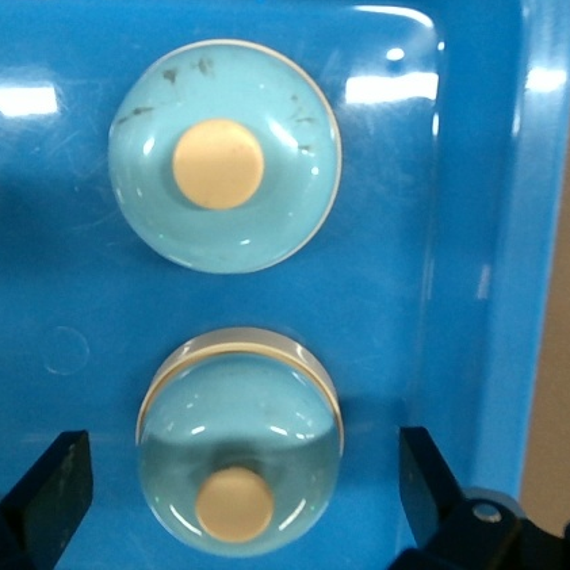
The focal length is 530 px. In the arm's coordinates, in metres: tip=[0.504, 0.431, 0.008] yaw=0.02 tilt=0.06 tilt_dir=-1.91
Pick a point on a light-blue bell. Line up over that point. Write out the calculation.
Light-blue bell: at (236, 455)
Going straight down, the gripper lands at: (244, 437)
Offset right in the picture ≈ 0.000 m
Offset up in the picture ≈ 0.011 m (measured in the arm's xy plane; from this camera angle, the point appears below the landing spot)
Picture right, in the arm's axes = (cos(yaw), sin(yaw)) = (cos(0.02), sin(0.02)) = (1.000, 0.020)
Picture up, in the arm's axes = (-sin(yaw), cos(yaw)) = (-0.020, 1.000)
Move = offset right × picture right + offset up × picture up = 0.000 × (1.000, 0.020) + 0.011 × (-0.020, 1.000) = (0.000, 0.011) m
Target = tip + move = (0.504, 0.431) + (0.000, 0.011) = (0.504, 0.442) m
Length of the move = √(0.000² + 0.011²) = 0.011 m
Lined up to begin with (within 0.02 m)? 0.011 < 0.02, so yes
